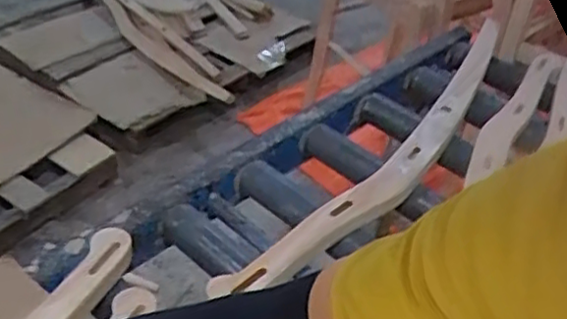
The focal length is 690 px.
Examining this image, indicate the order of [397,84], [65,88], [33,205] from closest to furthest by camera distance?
[397,84] → [33,205] → [65,88]

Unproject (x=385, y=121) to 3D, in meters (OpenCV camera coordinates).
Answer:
(0.187, -0.070, 1.268)

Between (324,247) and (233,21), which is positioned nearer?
(324,247)

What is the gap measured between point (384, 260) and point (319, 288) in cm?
4.6

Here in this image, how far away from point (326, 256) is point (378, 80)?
1.435 feet

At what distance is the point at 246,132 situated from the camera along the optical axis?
229.8 cm

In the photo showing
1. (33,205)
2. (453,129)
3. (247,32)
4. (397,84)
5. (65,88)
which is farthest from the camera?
(247,32)

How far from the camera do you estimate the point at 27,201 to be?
1866mm

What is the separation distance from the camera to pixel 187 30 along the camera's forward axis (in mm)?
2382

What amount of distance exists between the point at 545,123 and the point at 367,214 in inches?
16.18

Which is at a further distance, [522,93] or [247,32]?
[247,32]

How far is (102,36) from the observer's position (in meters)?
2.29

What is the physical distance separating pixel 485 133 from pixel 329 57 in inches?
47.94

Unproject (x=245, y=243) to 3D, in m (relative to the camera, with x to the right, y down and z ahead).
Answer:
(-0.052, 0.114, 0.929)

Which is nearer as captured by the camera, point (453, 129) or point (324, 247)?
point (324, 247)

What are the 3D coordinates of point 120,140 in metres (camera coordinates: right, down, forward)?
(-0.496, -0.057, 2.098)

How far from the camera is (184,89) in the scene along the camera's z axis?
2.09 metres

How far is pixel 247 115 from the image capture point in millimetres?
2249

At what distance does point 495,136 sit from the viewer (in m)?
1.07

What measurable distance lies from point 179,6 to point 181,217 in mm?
1610

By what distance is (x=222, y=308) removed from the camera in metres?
0.44

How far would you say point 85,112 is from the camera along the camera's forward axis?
6.875ft

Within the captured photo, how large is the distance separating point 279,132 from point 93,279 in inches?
16.24
